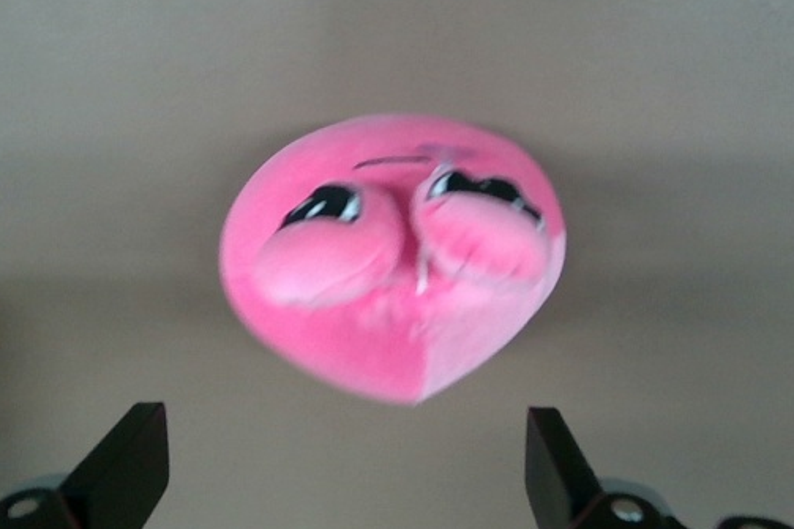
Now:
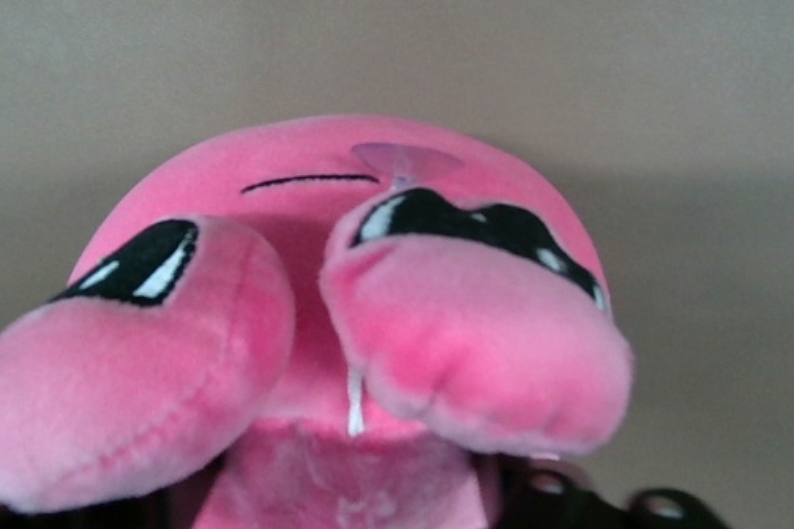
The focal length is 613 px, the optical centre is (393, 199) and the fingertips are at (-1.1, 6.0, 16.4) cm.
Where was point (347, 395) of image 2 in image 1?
[416, 275]
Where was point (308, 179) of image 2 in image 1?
[392, 160]
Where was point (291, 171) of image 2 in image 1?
[380, 154]
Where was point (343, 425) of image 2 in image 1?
[414, 289]
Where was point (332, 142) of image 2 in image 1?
[403, 139]
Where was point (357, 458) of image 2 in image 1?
[421, 304]
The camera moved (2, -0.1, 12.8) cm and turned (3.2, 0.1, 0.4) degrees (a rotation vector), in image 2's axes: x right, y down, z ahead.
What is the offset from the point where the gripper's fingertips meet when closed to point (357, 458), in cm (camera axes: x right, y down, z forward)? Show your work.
Same point in image 1: (421, 304)
Lens distortion: small
Corrected for the turn = (421, 304) rotated by (-3.2, -0.1, -0.4) degrees = (421, 339)
Shift in y = 339 - 458 = -119 px
Pixels from centre = 339 - 199 = 140 px
Depth = (focal length * move down - pixels from centre * move ahead) / shift = (613 * (-0.1) - 140 * 12.8) / (-119) = (-61.3 - 1792) / (-119) = -1853.3 / (-119) = 15.6 cm
Right of the camera = (x - centre x) * depth / focal length = (357 - 393) * 15.6 / 613 = -0.9 cm
Down from the camera = (y - centre y) * depth / focal length = (458 - 199) * 15.6 / 613 = 6.6 cm
Offset = (right, down, depth) - fingertips = (-0.9, 6.6, 15.6) - (-1.1, 6.0, 16.4) = (0.2, 0.6, -0.8) cm
Would the fingertips close on that exact spot? yes
